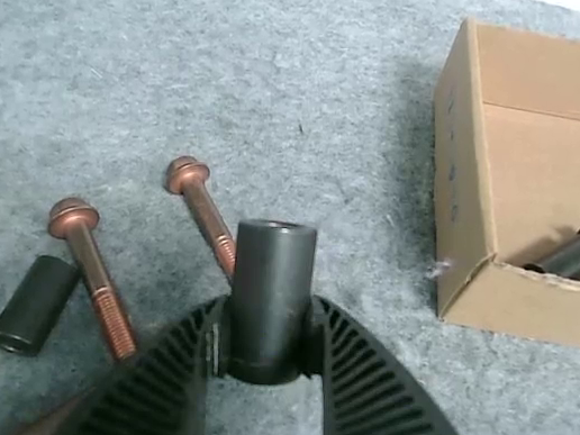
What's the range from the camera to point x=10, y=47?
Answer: 29cm
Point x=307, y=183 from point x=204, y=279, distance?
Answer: 7cm
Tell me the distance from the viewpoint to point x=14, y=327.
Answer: 18cm
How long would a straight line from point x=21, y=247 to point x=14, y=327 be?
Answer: 5cm
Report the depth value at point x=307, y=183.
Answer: 25cm
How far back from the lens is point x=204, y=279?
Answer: 21cm
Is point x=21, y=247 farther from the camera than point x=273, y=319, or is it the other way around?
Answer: Point x=21, y=247
